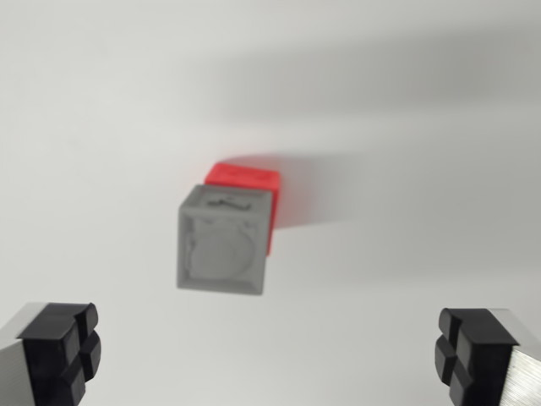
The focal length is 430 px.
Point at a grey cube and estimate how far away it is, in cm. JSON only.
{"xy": [224, 222], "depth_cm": 25.8}
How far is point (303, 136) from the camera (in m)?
0.346
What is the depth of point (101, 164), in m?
0.356
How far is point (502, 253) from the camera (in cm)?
37.3
